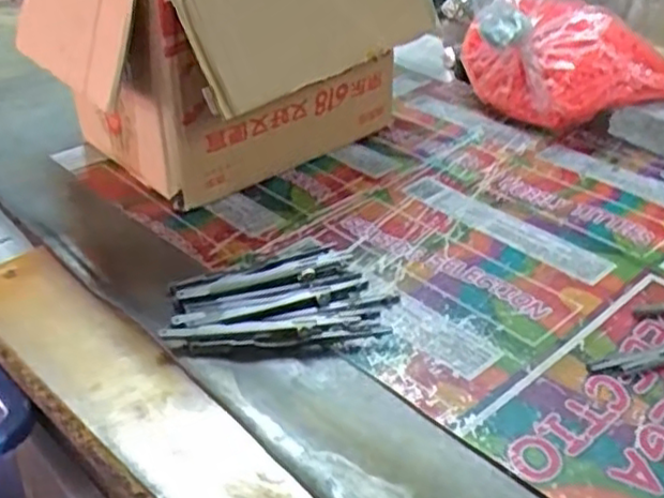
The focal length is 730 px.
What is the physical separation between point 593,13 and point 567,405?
0.358m

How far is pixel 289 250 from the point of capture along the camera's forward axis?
451 mm

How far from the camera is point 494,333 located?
39.0cm

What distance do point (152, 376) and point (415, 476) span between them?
0.455 feet

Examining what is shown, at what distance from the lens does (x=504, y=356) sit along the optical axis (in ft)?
1.231

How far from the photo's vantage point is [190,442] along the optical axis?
0.324 metres

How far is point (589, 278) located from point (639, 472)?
0.143m

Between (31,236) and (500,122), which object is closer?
(31,236)

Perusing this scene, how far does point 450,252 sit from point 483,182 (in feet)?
0.306

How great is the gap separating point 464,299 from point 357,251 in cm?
7.7

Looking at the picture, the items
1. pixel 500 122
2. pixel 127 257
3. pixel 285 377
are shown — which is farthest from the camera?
pixel 500 122

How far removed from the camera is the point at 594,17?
22.38 inches

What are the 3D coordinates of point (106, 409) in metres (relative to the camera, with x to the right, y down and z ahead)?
(-0.105, 0.075, 0.343)

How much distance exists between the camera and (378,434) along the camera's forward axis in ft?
1.088

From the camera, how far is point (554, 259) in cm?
44.5

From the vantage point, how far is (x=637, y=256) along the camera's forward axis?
0.447 metres

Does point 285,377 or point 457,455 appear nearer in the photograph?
point 457,455

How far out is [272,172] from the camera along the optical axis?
1.742 ft

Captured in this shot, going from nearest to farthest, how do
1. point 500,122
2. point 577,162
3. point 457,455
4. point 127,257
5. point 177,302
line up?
point 457,455
point 177,302
point 127,257
point 577,162
point 500,122

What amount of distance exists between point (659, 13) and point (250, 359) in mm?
496

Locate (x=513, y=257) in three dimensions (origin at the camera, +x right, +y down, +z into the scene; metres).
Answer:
(0.112, 0.005, 0.449)

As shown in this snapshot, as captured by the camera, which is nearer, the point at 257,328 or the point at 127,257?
the point at 257,328

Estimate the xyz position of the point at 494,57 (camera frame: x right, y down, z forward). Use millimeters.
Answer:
(133, -157, 594)
